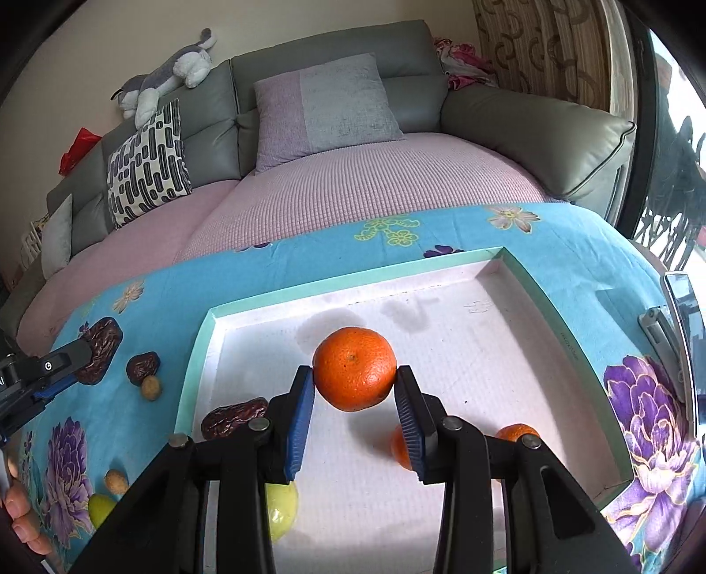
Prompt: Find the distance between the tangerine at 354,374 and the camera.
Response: about 4.1 in

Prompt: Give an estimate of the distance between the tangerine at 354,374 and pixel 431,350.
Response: about 4.2 in

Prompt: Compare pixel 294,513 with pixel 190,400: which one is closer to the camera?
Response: pixel 294,513

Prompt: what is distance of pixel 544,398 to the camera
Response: about 5.7 in

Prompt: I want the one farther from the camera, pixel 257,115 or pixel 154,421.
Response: pixel 257,115

